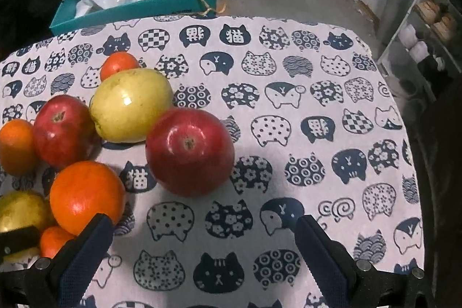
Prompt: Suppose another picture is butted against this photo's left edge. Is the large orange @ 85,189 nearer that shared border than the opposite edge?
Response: Yes

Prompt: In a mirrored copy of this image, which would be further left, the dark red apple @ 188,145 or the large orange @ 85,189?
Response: The dark red apple

